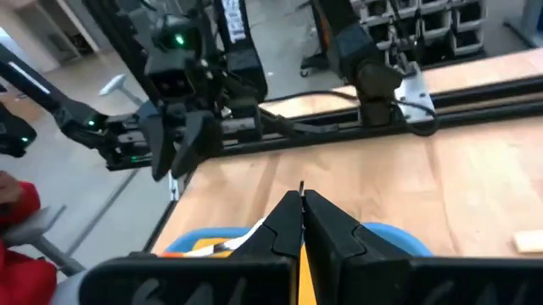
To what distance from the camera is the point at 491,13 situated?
2.267 metres

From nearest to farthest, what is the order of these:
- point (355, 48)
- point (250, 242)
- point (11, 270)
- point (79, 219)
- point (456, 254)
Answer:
point (250, 242)
point (456, 254)
point (355, 48)
point (11, 270)
point (79, 219)

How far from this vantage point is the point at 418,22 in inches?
66.59

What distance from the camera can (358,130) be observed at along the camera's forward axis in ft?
1.485

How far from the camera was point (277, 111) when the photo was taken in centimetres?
62.6

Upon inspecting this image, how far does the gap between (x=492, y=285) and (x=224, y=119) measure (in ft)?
1.014

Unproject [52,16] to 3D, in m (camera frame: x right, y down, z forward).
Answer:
(-3.628, -2.254, 4.432)

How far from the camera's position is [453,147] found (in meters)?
0.379

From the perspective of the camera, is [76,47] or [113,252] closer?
[113,252]

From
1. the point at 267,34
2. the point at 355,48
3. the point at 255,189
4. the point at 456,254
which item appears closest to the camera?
the point at 456,254

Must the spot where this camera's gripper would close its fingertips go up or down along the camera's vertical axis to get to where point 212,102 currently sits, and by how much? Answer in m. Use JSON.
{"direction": "up", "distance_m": 0.081}

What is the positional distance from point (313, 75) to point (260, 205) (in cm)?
217.7

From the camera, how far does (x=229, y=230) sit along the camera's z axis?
1.251ft

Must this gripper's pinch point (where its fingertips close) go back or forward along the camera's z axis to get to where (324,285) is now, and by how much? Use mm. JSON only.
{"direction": "back", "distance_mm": 35}

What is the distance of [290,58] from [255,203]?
8.931 ft

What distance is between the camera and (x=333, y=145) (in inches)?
18.66

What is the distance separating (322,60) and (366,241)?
2555 millimetres

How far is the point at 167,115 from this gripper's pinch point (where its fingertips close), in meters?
0.257

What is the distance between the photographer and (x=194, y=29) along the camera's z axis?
0.314m

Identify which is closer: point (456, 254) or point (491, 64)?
point (456, 254)

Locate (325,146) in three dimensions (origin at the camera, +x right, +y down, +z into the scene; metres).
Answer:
(0.092, -0.013, 0.480)

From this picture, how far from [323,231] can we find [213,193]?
1.435 feet

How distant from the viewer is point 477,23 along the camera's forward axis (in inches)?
63.97

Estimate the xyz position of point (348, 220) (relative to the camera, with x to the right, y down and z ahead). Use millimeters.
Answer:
(21, 19, 76)

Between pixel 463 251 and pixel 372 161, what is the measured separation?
168 mm

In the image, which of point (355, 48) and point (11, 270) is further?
point (11, 270)

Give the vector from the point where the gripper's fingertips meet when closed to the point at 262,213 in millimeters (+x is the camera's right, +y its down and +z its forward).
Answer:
(-26, 72, 306)
